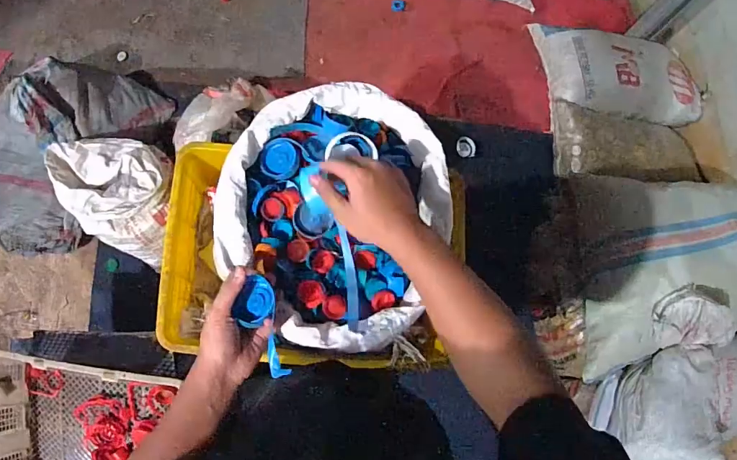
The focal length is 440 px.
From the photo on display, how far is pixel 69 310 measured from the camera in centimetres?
124.9

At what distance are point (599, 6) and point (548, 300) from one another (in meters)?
1.61

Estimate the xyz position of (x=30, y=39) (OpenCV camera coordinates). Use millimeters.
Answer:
(-1461, -817, 1379)

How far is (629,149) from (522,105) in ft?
1.52

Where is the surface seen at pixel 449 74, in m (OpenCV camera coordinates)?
(0.325, -0.591, 1.618)

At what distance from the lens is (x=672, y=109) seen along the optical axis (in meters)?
1.47

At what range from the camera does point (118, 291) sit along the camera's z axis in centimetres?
132.8

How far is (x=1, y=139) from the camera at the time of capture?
98.4 cm

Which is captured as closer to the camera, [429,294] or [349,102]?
[429,294]

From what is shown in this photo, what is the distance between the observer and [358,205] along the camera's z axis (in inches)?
19.75

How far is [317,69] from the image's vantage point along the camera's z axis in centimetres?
155.1

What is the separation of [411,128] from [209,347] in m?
0.42

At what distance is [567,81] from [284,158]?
4.406 feet

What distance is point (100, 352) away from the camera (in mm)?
861

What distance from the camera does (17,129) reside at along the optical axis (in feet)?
3.24

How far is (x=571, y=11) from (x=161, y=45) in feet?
6.34

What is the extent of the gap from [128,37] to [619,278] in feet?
6.34

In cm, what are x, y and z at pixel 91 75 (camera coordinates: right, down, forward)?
(-89.6, -49.7, 117.0)

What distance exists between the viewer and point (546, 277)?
4.300 ft
